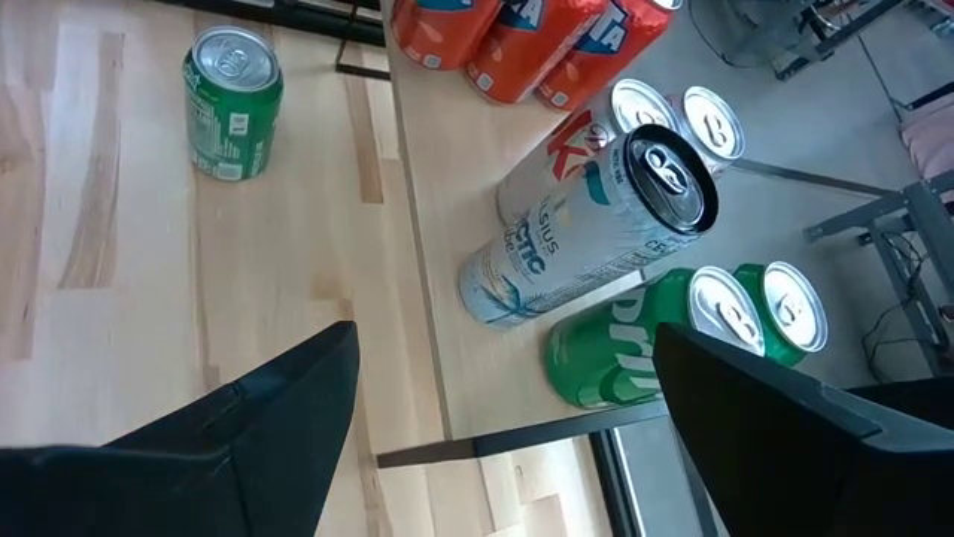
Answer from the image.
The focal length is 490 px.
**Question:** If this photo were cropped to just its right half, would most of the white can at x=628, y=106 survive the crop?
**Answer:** yes

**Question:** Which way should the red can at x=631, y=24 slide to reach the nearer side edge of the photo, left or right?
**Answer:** right

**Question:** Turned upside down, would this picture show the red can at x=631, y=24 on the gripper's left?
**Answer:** yes

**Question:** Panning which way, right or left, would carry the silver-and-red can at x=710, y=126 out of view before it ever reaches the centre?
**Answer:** left

